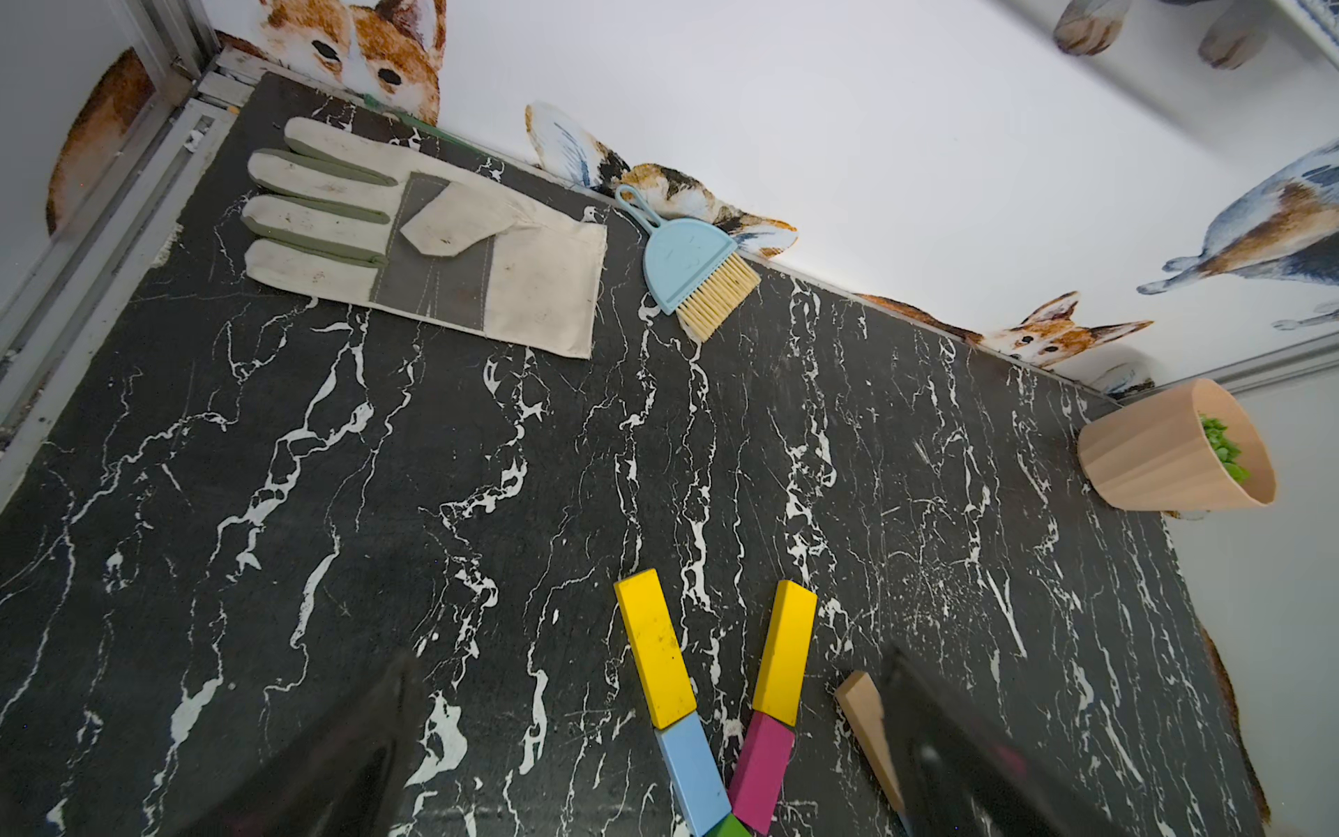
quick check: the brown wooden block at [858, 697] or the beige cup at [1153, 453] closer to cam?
The brown wooden block
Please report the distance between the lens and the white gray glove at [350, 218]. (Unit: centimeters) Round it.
34 cm
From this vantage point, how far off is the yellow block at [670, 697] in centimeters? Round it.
31 cm
